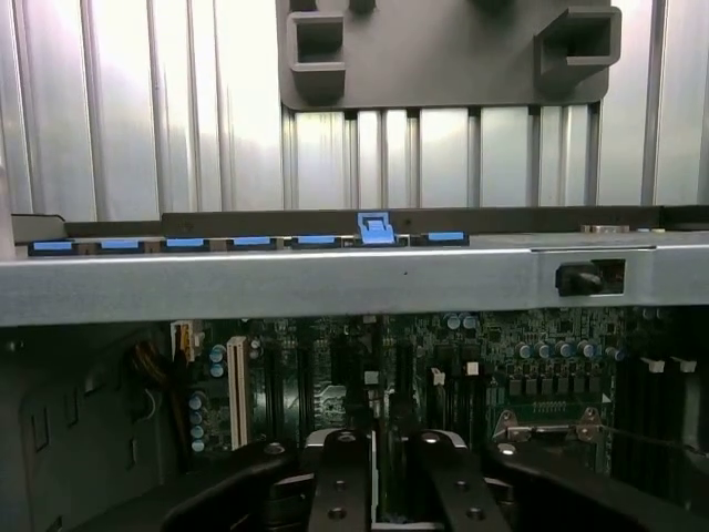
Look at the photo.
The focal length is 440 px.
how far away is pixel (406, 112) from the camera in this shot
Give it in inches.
It's 11.0 inches away.
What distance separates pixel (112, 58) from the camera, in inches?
The camera is 10.5 inches from pixel (112, 58).
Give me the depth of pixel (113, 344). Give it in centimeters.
19.9 centimeters or so.
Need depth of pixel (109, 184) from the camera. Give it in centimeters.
Depth: 27.4 centimeters.
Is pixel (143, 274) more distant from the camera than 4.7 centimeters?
yes
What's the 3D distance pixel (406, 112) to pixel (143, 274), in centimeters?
I get 21.4 centimeters.
